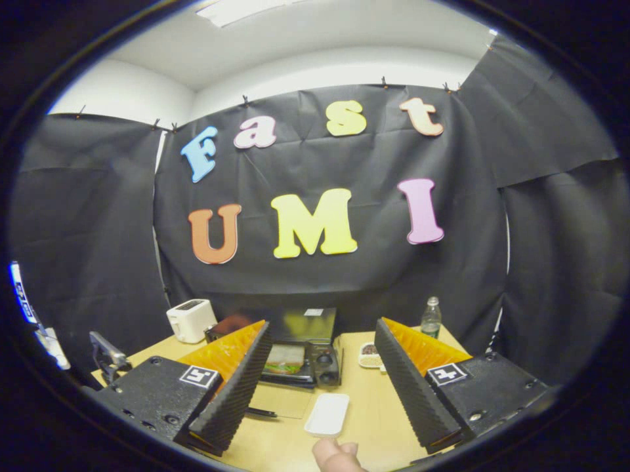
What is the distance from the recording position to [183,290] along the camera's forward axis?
2.960ft

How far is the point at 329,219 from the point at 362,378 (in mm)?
679

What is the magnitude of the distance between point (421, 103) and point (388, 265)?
0.972 meters

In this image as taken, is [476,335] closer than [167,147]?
Yes

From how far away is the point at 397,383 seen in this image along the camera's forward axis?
0.270 ft

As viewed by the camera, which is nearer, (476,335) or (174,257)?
(476,335)

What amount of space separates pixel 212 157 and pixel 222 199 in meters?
0.303

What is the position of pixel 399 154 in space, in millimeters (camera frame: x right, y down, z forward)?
(370, -409, 811)

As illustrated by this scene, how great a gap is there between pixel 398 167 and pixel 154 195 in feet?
4.291

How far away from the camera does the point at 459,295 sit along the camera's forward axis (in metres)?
0.730

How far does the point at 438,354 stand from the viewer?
8.2 cm

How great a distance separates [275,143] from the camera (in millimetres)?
936

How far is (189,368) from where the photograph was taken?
0.064 metres

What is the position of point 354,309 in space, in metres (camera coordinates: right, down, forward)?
(0.167, 0.350, 0.834)

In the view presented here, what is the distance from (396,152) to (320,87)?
64.9cm

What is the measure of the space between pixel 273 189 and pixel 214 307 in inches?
27.71

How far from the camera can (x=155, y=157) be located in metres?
0.933

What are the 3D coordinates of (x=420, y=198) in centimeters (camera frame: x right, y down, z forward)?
(43.6, -17.9, 78.2)

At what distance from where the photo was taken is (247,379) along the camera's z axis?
0.079 meters

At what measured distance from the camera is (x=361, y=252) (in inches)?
32.99
